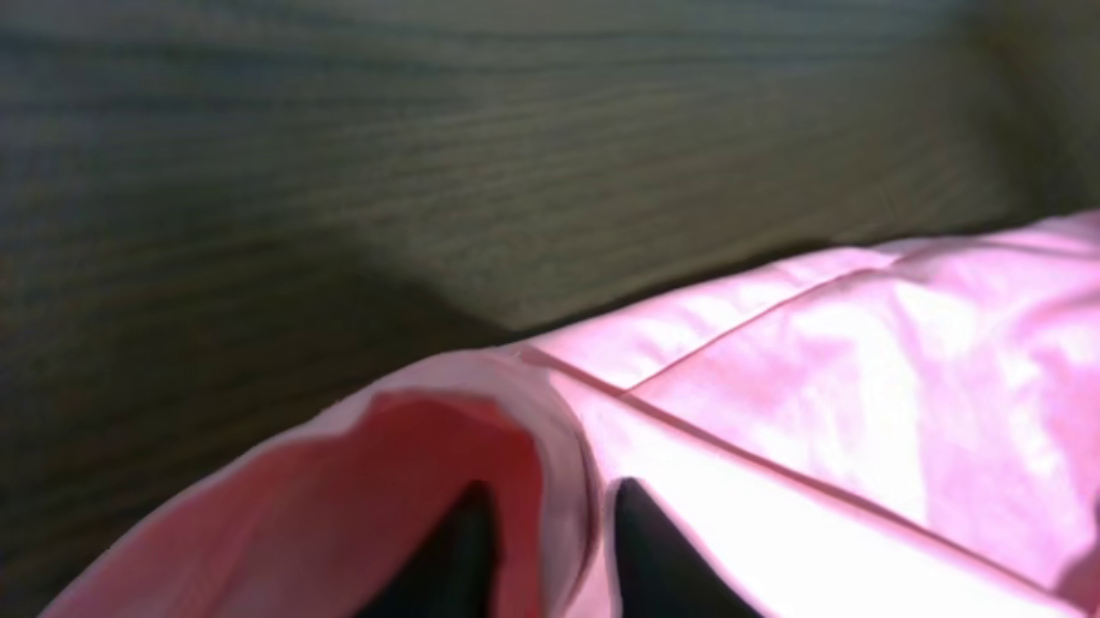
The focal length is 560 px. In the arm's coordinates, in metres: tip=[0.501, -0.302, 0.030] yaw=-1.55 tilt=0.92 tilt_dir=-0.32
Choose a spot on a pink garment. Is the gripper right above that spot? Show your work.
Pink garment: pixel (843, 400)
Going straight down, the gripper lands at: (486, 514)
Offset right in the picture ≈ 0.114 m
Offset up in the picture ≈ 0.037 m
Picture right, in the arm's axes = (cos(yaw), sin(yaw)) = (cos(-1.55), sin(-1.55)) = (0.021, -1.000)
Picture up, in the arm's axes = (-sin(yaw), cos(yaw)) = (1.000, 0.021)
Move = offset right * picture right + offset up * picture up = 0.114 * (0.021, -1.000) + 0.037 * (1.000, 0.021) = (0.039, -0.113) m
New position = tip + move = (0.501, -0.302) + (0.039, -0.113) = (0.540, -0.415) m
Length of the move = sqrt(0.039^2 + (-0.113)^2) = 0.120 m
Lined up (within 0.02 m)? 0.120 >= 0.02, so no
